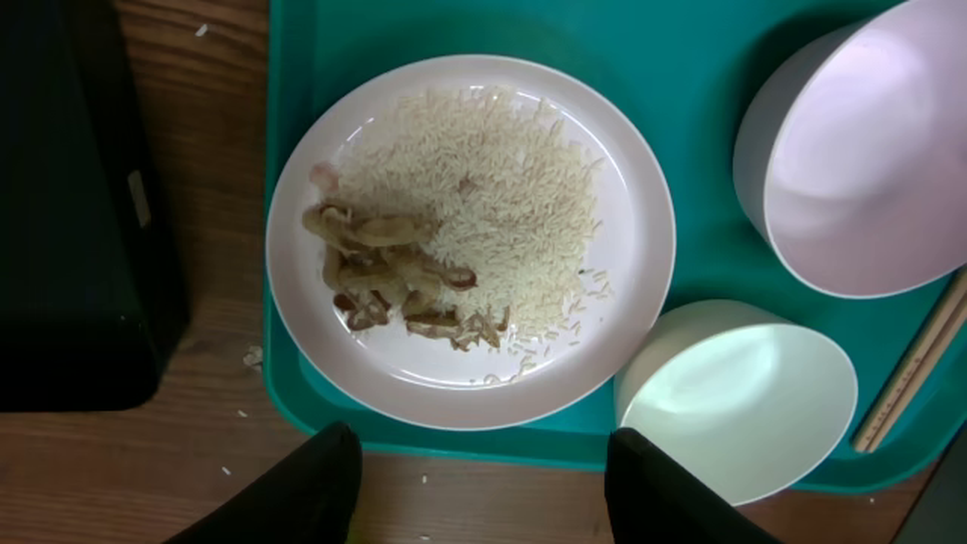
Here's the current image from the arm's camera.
Q1. From the spot where the gripper fingertips meet, where is the rice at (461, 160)? I want three numbers in centimetres, along the camera axes x right, y down, z forward.
A1. (-0.9, -8.3, 11.7)

